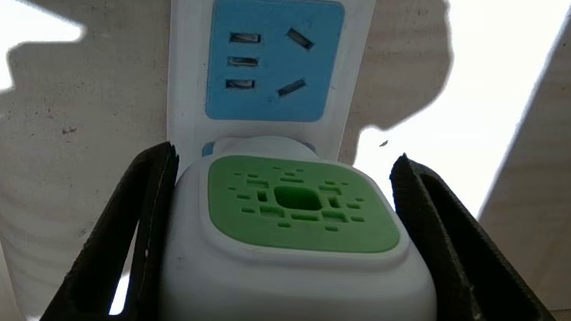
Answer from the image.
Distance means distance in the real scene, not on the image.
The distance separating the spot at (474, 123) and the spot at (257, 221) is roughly 139 mm.
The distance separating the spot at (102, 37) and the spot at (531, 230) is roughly 206 mm.
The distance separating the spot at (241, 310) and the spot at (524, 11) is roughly 153 mm.
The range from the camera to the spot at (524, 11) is 175 mm.
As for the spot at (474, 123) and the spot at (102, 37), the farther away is the spot at (474, 123).
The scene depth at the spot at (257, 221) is 83 mm.
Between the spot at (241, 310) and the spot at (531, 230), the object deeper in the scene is the spot at (531, 230).
